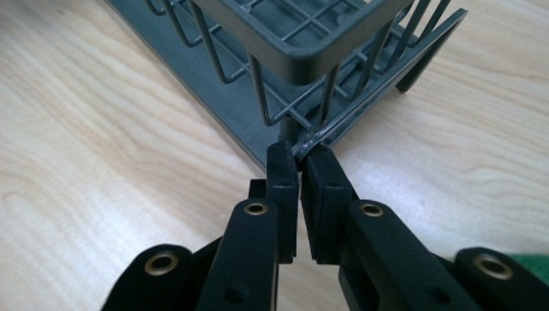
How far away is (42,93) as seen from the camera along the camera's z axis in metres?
0.176

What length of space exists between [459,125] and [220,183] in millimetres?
135

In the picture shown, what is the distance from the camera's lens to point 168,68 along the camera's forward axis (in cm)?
17.3

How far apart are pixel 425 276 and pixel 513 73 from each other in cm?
17.7

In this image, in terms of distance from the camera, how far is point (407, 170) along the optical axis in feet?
0.482

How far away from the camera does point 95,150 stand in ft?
0.523

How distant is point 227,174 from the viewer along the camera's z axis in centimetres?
15.1

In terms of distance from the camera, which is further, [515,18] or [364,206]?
[515,18]

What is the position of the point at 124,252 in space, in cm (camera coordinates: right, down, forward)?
(-7.4, 4.8, 13.9)

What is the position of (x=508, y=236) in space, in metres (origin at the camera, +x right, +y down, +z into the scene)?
(0.112, 0.039, 0.134)

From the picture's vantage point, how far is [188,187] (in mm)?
149

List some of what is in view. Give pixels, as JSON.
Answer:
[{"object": "basket", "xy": [304, 44]}]

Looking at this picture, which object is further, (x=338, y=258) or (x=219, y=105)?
(x=219, y=105)

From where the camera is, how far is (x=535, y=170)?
0.474 ft

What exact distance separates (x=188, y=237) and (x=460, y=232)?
0.436 feet

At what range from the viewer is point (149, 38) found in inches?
7.21

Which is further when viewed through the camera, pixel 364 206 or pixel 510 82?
pixel 510 82
